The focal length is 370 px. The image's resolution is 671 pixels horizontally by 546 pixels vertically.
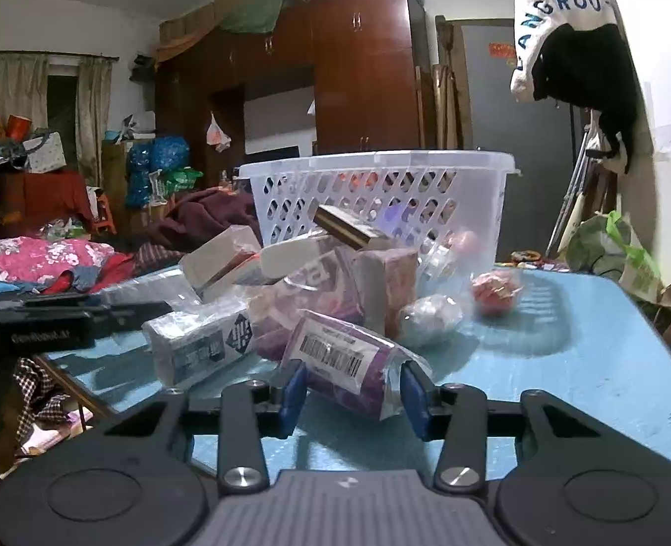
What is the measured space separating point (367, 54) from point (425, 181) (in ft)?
8.361

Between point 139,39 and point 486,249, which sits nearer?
point 486,249

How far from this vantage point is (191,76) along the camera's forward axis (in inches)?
120.93

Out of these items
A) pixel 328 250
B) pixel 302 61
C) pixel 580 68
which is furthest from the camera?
pixel 302 61

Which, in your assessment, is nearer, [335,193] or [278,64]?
[335,193]

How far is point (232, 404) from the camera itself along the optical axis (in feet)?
0.283

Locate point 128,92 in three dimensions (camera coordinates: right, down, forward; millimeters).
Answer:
(-2336, -2009, 3296)

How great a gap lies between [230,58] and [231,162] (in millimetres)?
1034

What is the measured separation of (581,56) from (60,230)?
11.455ft

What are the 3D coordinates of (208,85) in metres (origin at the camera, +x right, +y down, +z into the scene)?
(-1.210, -1.760, 3.012)

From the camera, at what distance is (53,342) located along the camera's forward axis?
14.9 cm

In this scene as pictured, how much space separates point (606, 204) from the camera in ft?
4.068

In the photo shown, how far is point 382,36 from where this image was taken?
2256mm

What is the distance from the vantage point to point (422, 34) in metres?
2.412

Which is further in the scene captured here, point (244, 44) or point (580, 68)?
point (244, 44)

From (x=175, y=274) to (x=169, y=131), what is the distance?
379.2 cm

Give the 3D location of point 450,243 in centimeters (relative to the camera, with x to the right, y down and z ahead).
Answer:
(9.8, -2.5, 30.6)

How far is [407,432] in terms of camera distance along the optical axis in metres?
0.159

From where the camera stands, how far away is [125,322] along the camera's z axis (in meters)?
0.190

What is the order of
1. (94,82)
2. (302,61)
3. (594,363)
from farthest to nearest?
1. (94,82)
2. (302,61)
3. (594,363)

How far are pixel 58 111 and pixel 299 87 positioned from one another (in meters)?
2.496

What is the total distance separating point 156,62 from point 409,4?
267.3 centimetres

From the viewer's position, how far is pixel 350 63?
2.413m
